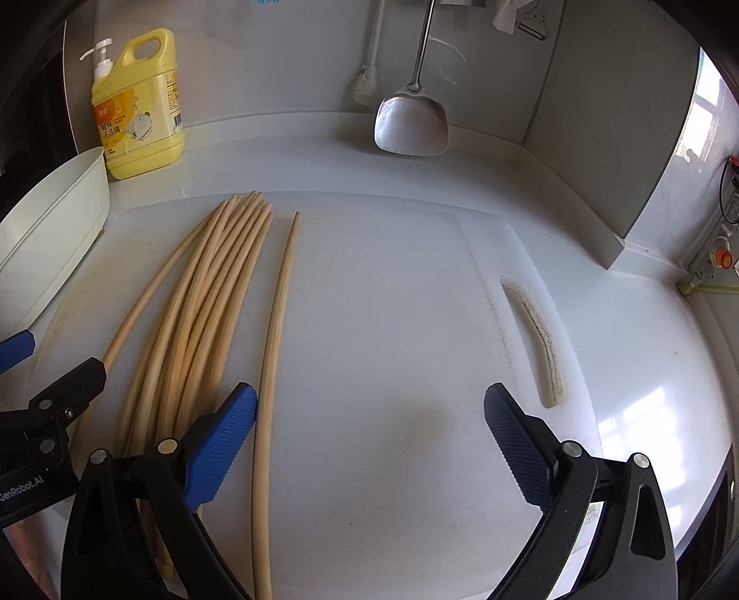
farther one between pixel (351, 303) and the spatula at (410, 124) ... the spatula at (410, 124)
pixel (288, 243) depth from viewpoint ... 6.9 inches
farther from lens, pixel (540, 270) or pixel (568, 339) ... pixel (540, 270)
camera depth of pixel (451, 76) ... 11.6 inches
